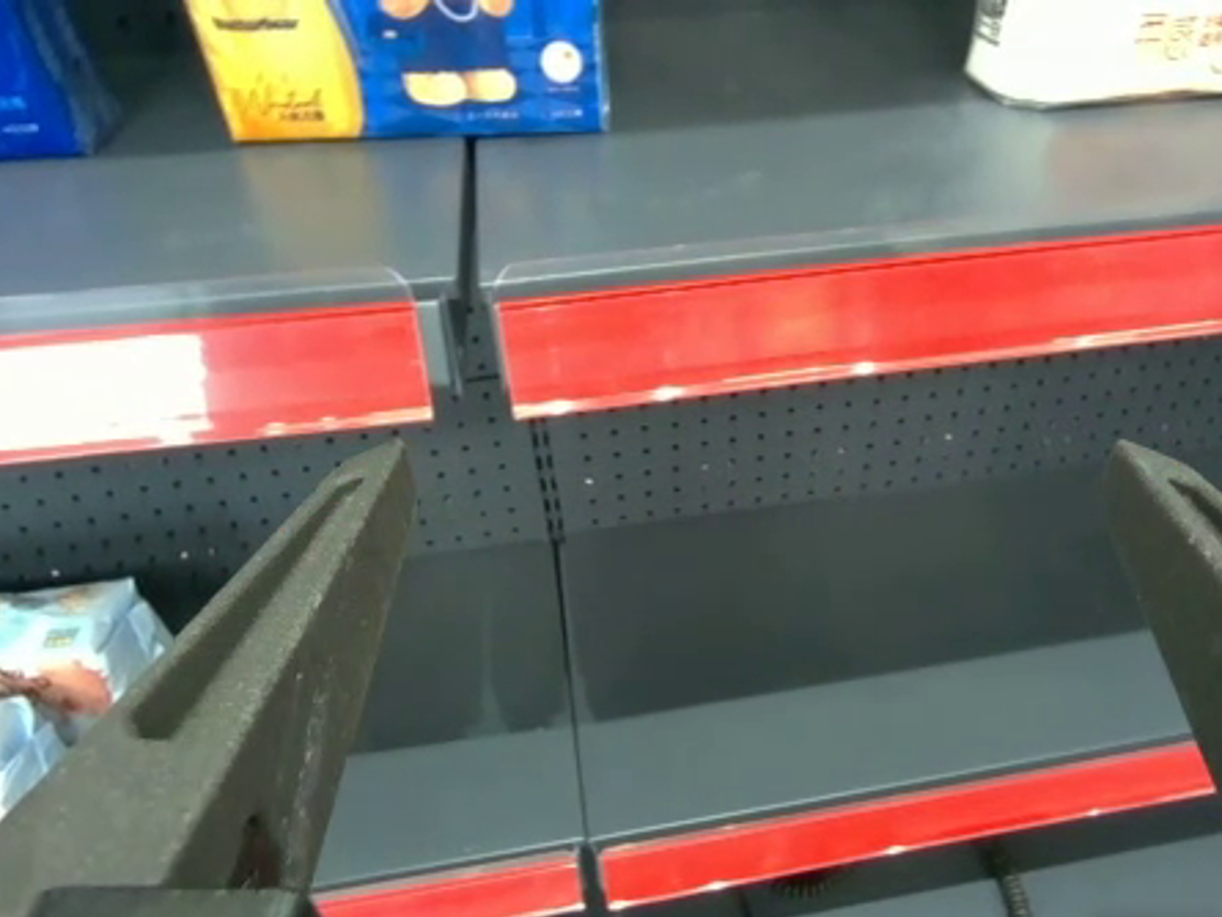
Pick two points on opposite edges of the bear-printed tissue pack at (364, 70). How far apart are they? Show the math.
True size ≈ 15.8 cm
Edges: (210, 70), (602, 70)
Size in pixels = 602 - 210 = 392 px
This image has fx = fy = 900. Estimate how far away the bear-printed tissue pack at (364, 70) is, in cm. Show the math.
Depth = focal length * true size / size in pixels = 900 * 15.8 / 392 = 36.3 cm
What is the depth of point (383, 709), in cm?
65.9
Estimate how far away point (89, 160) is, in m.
0.37
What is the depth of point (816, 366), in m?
0.31
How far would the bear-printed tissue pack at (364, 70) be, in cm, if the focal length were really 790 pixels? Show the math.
Depth = focal length * true size / size in pixels = 790 * 15.8 / 392 = 31.8 cm
